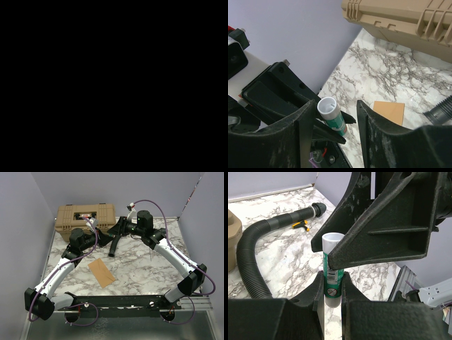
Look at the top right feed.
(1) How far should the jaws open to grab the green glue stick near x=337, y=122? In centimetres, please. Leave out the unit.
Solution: 2.0
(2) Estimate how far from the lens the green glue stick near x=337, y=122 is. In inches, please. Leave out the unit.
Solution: 5.8
